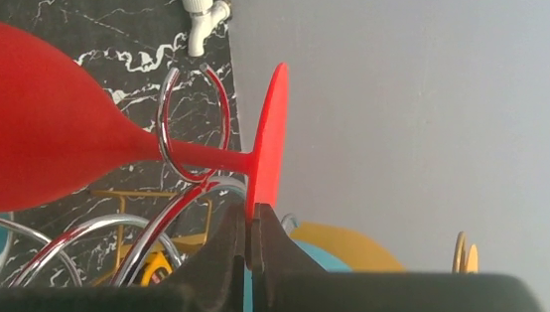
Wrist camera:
Q: Estimate how far from the lens point (152, 153) is.
A: 16.1 cm.
Q: What's the 3D distance point (528, 24) to point (25, 223)?
A: 57.2 cm.
Q: How much further from the lens than point (104, 265) is point (264, 21)?
A: 18.4 cm.
Q: What's the camera's distance to point (528, 24)?
A: 51.3 cm.
Q: What's the distance from my viewpoint to point (64, 78)?
A: 15.7 cm.
Q: I'd like the distance from the camera to point (25, 223).
A: 35.2 cm.
